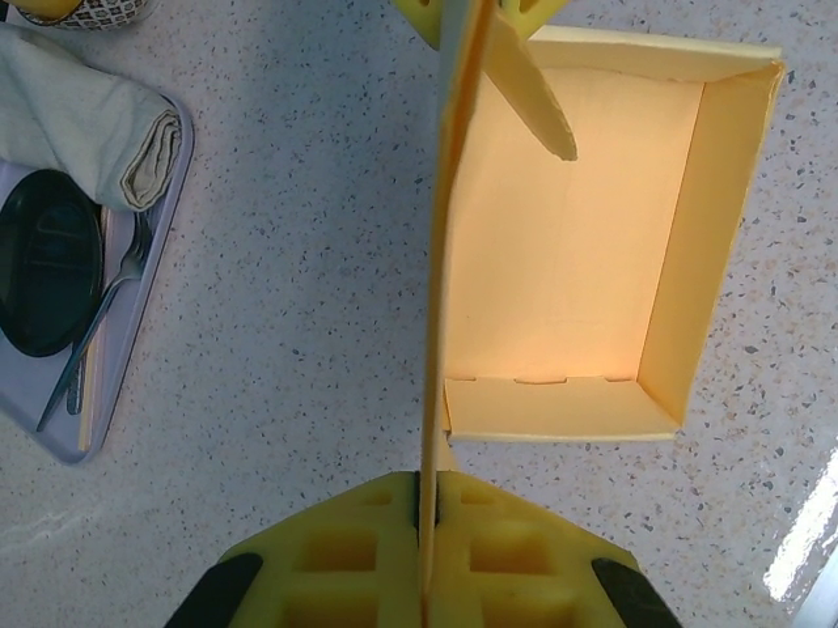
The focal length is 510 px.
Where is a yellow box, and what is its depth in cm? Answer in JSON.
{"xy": [578, 284], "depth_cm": 23.0}
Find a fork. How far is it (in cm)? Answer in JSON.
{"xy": [132, 264], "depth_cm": 38.3}
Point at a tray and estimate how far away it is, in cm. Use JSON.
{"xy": [28, 378], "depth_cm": 44.1}
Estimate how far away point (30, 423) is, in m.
0.44
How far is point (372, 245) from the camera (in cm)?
31.2
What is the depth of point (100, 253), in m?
0.38
